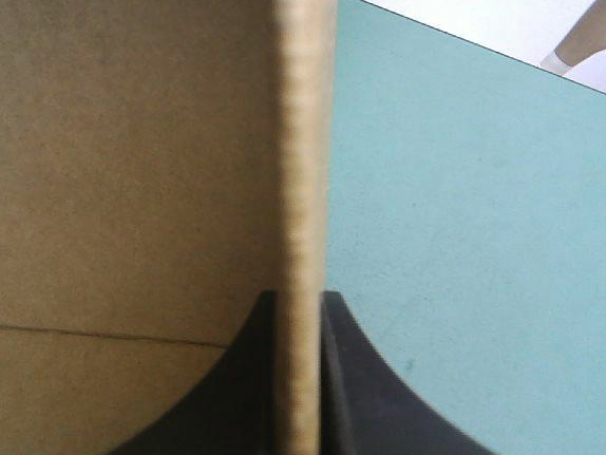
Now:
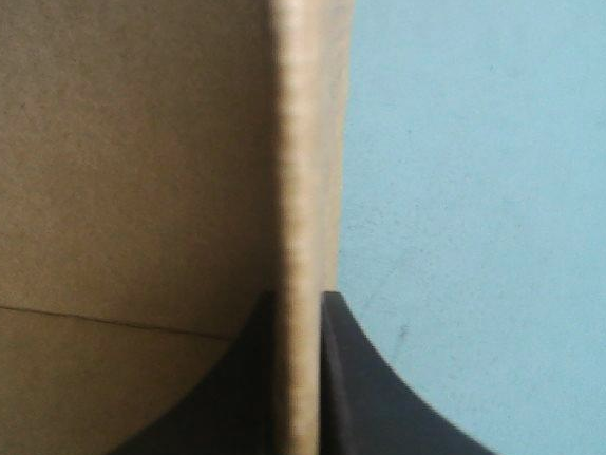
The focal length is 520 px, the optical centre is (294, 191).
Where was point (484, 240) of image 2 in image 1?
[478, 293]
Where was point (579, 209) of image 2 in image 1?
[560, 272]
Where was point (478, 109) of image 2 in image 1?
[470, 189]
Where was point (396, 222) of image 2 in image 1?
[404, 274]
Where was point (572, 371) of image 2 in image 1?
[561, 410]
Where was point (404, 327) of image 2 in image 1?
[411, 361]
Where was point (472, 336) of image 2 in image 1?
[470, 373]
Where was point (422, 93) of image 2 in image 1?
[425, 176]
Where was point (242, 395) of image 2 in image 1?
on the gripper
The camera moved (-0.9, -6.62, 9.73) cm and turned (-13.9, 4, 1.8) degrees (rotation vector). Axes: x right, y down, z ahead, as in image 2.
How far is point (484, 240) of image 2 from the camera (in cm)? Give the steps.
Same point in image 1: (478, 293)
Lens distortion: small
With the camera's turn undone = (478, 293) rotated by (13.9, -4, -1.8) degrees = (436, 160)
Disparity in y = 160 - 240 = -80 px
Pixels from centre = 160 - 191 = -31 px
Depth = (focal length × move down - pixels from centre × move ahead) / disparity = (520 × (-6.62) - (-31) × 9.73) / (-80) = (-3442.4 - (-301.63)) / (-80) = -3140.77 / (-80) = 39.3 cm
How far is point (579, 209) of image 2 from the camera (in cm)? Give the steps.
Same point in image 1: (560, 272)
Lens distortion: small
With the camera's turn undone = (560, 272) rotated by (13.9, -4, -1.8) degrees = (515, 137)
Disparity in y = 137 - 209 = -72 px
Pixels from centre = 137 - 191 = -54 px
Depth = (focal length × move down - pixels from centre × move ahead) / disparity = (520 × (-6.62) - (-54) × 9.73) / (-72) = (-3442.4 - (-525.42)) / (-72) = -2916.98 / (-72) = 40.5 cm
